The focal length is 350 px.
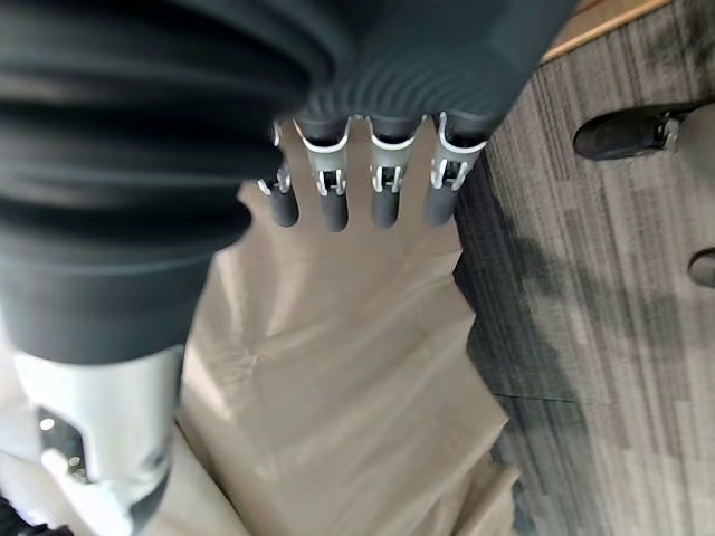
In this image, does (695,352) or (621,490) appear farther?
(621,490)

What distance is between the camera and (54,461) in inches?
2.97

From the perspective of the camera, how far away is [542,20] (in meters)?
0.07

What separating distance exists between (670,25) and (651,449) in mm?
712

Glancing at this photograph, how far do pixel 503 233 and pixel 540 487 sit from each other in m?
0.64

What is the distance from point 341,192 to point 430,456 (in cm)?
44.3

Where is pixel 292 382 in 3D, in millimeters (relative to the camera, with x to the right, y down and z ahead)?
(-51, 103, 372)

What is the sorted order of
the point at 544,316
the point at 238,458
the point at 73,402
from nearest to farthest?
the point at 73,402, the point at 238,458, the point at 544,316

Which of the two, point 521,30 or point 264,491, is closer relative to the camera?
point 521,30

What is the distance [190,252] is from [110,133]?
0.02 meters

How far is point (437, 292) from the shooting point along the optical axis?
1.795 feet

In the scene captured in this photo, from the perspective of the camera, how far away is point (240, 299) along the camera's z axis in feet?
1.15

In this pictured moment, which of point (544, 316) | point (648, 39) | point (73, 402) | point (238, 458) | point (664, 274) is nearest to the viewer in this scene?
point (73, 402)

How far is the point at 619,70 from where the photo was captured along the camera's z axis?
19.17 inches

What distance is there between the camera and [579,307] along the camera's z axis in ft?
2.12

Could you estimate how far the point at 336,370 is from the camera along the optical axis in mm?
406

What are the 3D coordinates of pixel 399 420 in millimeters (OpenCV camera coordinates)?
(76, 176, 459)

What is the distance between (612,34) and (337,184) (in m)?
0.57

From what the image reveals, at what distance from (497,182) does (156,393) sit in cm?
68.1

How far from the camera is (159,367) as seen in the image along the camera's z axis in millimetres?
77

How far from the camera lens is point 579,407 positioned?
2.372 feet

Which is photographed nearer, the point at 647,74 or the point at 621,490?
the point at 647,74

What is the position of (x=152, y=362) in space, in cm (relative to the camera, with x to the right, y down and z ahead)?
(-4.0, 1.6, 7.5)
